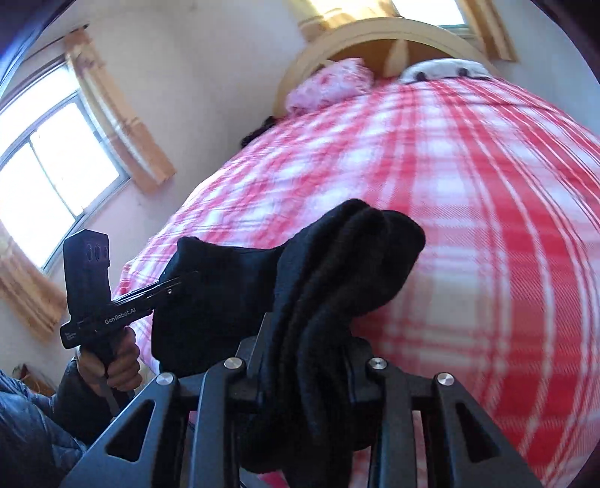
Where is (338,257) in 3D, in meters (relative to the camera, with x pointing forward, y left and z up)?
(0.096, -0.015, 0.000)

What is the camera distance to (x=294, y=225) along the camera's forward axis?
0.325 metres

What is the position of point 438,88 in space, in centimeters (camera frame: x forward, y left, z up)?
(67.2, -60.3, 75.2)

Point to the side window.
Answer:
(56, 161)

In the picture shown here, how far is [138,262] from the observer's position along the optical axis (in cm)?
62.4

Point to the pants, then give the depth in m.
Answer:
(336, 270), 0.094 m

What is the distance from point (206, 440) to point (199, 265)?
20.8 centimetres

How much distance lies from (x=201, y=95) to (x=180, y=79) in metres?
0.280

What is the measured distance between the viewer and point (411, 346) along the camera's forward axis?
0.445ft

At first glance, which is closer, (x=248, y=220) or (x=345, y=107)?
(x=248, y=220)

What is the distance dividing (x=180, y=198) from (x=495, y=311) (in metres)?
1.924

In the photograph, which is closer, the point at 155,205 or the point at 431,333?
the point at 431,333

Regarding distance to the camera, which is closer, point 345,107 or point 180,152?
point 345,107

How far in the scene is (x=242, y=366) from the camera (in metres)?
0.074

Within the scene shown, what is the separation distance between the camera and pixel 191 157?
1646 millimetres

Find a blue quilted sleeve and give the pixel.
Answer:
(25, 424)

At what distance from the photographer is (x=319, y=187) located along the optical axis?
0.388 meters

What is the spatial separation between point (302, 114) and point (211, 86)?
1291 millimetres

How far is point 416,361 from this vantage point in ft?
0.416

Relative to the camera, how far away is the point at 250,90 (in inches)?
65.30
